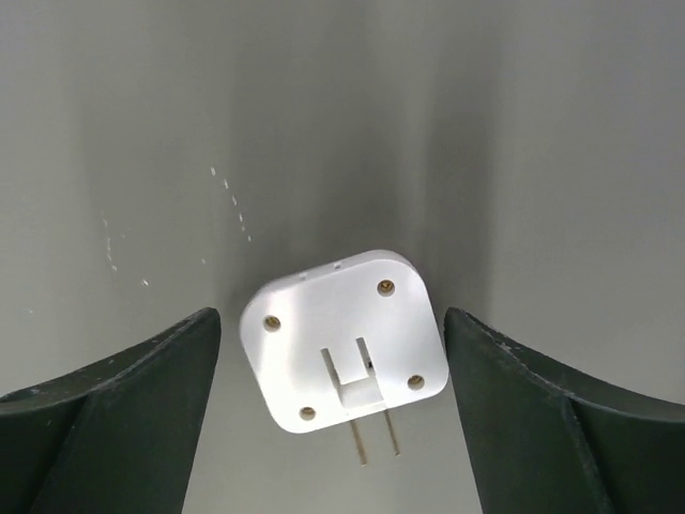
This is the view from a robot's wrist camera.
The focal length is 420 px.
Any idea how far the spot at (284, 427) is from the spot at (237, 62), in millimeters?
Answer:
approx. 125 millimeters
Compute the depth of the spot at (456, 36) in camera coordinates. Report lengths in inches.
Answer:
approx. 5.2 inches
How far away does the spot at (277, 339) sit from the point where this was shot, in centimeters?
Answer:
approx. 14.2 centimeters
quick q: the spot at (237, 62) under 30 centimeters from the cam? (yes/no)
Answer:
yes
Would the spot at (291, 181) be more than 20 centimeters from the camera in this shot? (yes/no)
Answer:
no
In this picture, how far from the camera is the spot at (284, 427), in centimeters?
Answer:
approx. 15.1 centimeters
